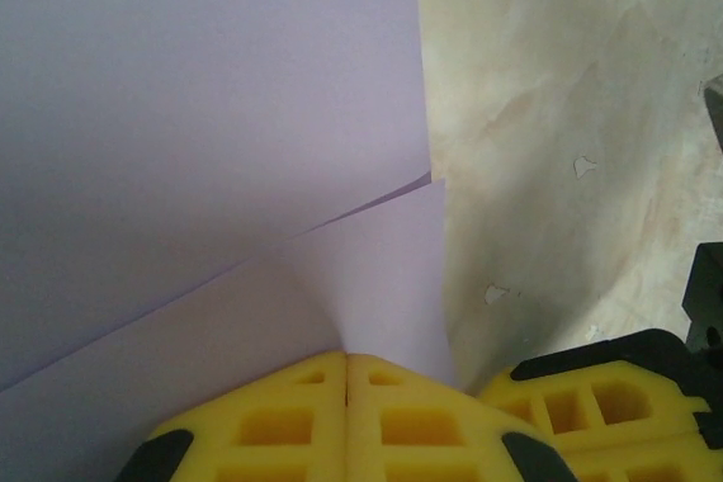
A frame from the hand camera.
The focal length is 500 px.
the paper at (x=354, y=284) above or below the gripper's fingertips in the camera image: above
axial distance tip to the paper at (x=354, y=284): 0.7 centimetres
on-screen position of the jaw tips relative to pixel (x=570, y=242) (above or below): below
